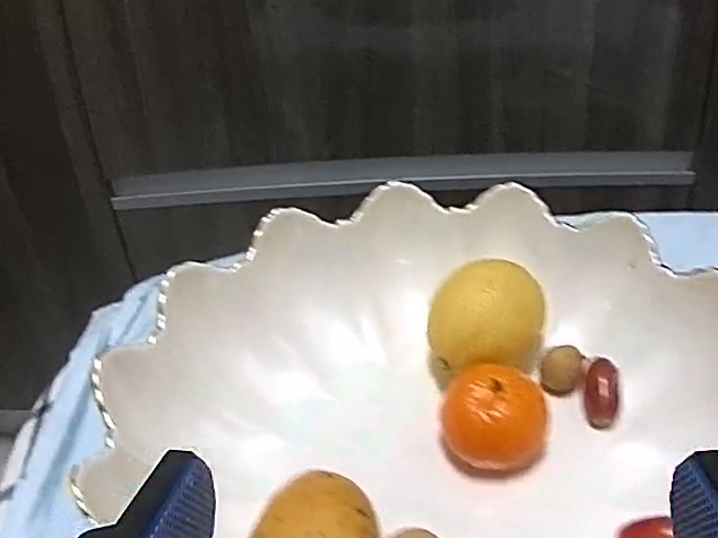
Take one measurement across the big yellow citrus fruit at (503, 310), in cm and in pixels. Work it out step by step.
Physical span ≈ 5.5 cm
Edge pixels: (429, 318), (545, 307)
Apparent span = √((545 - 429)² + (318 - 307)²) = 117 px
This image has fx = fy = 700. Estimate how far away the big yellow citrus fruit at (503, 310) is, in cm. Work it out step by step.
Distance = focal length × physical span / apparent span = 700 × 5.5 / 117 = 32.9 cm
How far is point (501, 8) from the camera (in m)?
0.56
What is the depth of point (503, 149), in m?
0.64
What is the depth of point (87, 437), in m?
0.30
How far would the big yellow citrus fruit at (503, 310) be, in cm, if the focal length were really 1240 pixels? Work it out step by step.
Distance = focal length × physical span / apparent span = 1240 × 5.5 / 117 = 58.3 cm
